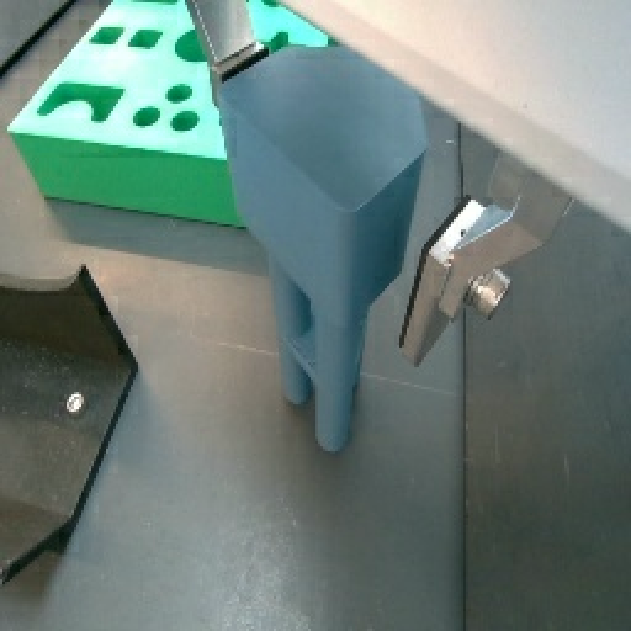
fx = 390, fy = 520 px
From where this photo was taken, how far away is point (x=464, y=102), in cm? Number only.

6.7

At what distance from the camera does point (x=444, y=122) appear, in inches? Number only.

14.6

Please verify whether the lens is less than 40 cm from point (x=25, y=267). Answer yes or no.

Yes.

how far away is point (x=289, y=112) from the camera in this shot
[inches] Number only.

4.9

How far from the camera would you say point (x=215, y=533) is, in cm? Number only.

20.5

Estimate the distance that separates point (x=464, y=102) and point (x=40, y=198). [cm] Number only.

37.4

